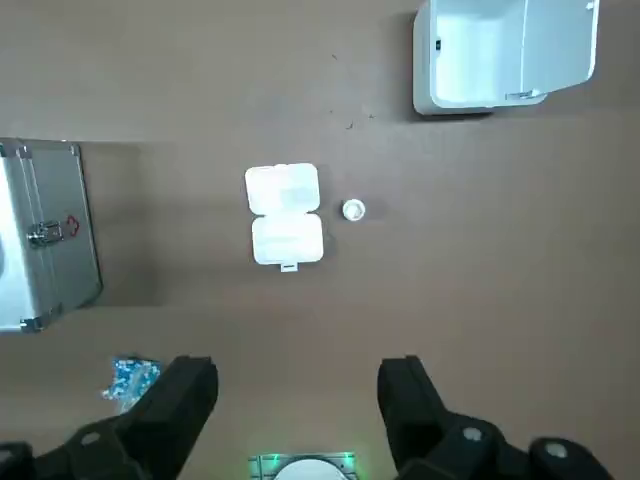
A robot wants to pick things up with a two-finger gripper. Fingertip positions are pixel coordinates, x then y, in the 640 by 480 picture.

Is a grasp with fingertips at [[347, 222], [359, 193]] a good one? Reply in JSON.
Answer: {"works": true}

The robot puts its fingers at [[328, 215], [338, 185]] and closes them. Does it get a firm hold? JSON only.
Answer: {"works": false, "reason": "misses"}

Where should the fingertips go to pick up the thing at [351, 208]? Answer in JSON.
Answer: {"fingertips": [[338, 217], [367, 199]]}

